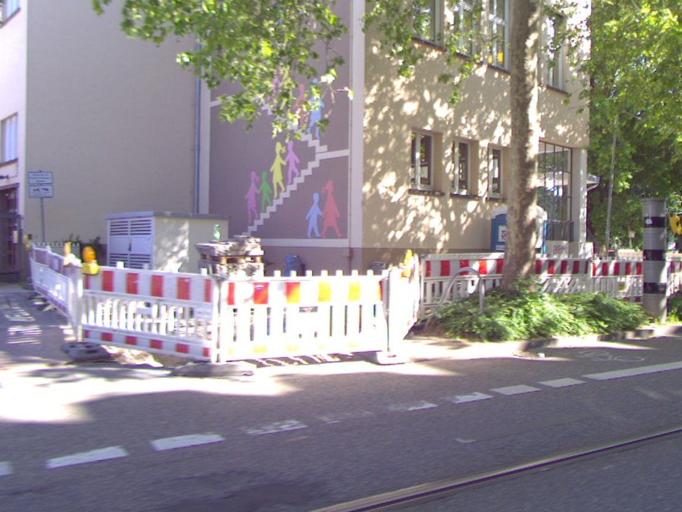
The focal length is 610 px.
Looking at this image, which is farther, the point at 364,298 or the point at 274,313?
the point at 274,313

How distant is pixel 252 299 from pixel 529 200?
16.1 feet

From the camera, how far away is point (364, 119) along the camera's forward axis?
14.4 meters

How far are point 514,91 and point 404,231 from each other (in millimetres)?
6603

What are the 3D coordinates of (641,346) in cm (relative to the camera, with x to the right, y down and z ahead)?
(444, 128, 912)

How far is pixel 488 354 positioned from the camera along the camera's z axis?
327 inches

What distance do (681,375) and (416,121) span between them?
395 inches

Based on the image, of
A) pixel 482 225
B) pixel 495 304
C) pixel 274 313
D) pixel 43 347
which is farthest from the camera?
pixel 482 225

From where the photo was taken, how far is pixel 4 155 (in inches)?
702

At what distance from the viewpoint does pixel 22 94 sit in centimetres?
1631

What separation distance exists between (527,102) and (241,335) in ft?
19.5

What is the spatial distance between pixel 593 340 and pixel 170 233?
9563 millimetres

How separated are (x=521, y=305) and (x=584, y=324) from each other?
1204 mm

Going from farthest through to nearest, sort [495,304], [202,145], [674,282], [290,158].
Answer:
[202,145]
[290,158]
[674,282]
[495,304]

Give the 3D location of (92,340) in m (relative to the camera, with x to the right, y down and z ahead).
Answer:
(-3.12, 1.01, 7.66)

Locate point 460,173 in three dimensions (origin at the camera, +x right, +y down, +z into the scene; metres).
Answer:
(3.51, -2.33, 17.92)

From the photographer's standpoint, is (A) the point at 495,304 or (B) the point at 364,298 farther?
(A) the point at 495,304

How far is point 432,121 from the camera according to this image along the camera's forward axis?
16.2 meters

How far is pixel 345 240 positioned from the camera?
48.3ft

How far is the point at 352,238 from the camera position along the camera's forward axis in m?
14.5

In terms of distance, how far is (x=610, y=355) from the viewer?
8.26 m

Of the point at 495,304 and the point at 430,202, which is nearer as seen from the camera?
the point at 495,304

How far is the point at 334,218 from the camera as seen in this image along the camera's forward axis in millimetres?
15028
